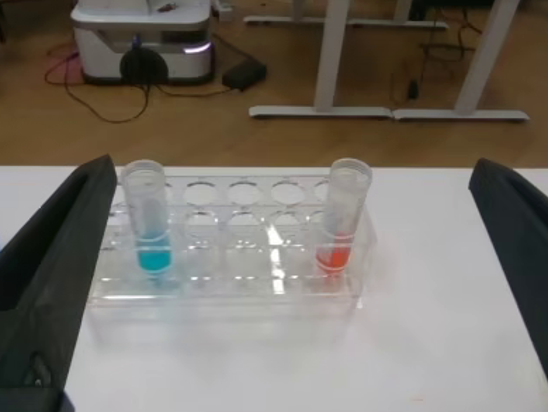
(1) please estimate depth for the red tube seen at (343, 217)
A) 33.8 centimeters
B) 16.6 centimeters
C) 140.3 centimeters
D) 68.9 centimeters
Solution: A)
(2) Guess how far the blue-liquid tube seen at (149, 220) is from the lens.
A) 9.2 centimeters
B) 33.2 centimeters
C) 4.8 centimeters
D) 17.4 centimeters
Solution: B)
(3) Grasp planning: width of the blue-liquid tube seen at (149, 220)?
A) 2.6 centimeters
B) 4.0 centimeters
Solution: A)
